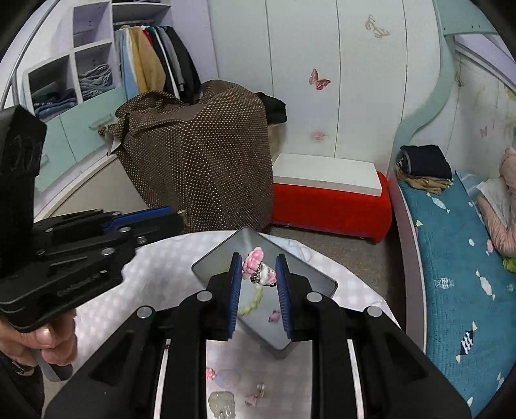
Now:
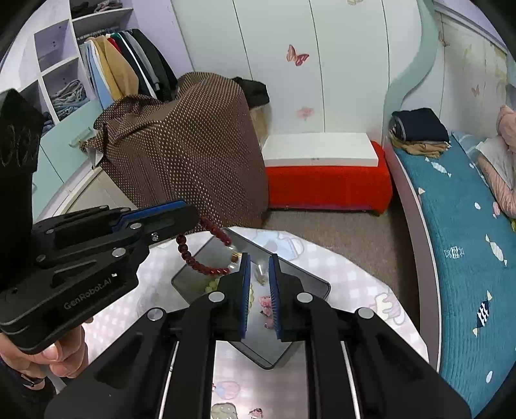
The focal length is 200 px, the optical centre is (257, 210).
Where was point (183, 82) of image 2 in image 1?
[207, 88]
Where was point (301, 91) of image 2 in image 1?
[317, 114]
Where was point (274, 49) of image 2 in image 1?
[299, 70]
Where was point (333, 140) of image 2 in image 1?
[341, 166]
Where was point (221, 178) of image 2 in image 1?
[232, 187]
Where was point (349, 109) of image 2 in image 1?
[361, 138]
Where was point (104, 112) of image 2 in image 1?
[127, 102]
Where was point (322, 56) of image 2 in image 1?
[343, 84]
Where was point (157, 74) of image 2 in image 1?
[184, 76]
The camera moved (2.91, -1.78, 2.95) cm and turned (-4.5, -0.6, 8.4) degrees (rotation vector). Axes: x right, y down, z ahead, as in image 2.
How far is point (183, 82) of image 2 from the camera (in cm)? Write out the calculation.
Same point in image 1: (207, 88)
Lens distortion: too large to triangulate
Depth by eye ≈ 88.5 cm
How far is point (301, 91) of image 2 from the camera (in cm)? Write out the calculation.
Same point in image 1: (317, 114)
Lens distortion: too large to triangulate
Depth by eye ≈ 97.1 cm
